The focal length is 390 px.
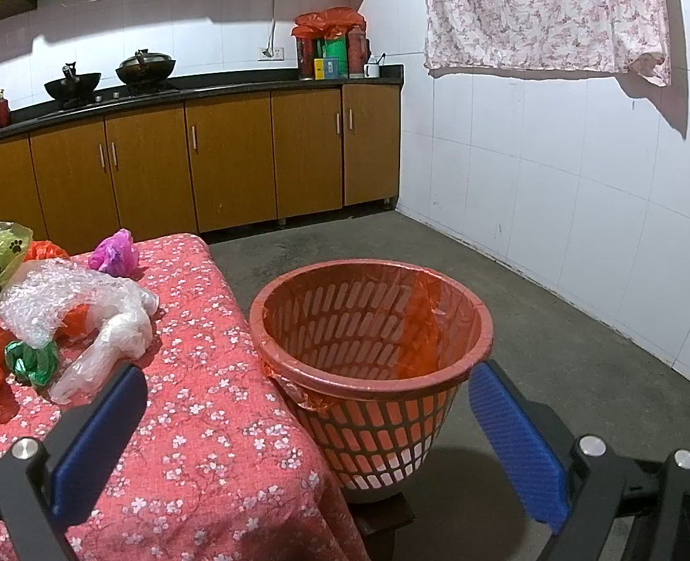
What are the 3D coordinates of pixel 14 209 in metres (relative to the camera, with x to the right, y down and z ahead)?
(-1.518, -0.308, 1.296)

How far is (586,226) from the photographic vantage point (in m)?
1.21

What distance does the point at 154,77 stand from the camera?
1.57 m

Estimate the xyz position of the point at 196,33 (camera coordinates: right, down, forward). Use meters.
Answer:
(-0.839, -1.431, 1.810)

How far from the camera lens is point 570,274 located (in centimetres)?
132.8

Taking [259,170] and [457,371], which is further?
[259,170]

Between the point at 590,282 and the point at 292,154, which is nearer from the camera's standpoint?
the point at 590,282

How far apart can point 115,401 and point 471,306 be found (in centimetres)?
44.0

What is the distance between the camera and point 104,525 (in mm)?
188

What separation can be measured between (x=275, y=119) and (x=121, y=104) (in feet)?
2.43

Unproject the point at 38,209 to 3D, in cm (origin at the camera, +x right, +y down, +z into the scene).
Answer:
(-140.6, -30.8, 136.2)

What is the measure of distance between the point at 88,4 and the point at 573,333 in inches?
111.22

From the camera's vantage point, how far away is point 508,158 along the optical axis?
1.46 metres

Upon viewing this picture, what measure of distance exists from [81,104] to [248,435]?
77.55 inches

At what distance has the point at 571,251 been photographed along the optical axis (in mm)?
1300

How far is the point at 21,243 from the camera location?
1.005ft

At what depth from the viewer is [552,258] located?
1.39 m

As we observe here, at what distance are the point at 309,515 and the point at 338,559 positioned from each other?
0.273ft

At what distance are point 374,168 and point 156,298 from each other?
6.073 ft

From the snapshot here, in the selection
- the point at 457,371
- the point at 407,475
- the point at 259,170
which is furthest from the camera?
the point at 259,170

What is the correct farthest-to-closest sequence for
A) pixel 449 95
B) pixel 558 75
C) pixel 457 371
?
pixel 449 95 → pixel 558 75 → pixel 457 371

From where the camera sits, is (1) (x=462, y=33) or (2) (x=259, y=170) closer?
(1) (x=462, y=33)

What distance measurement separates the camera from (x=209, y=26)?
1.83 m
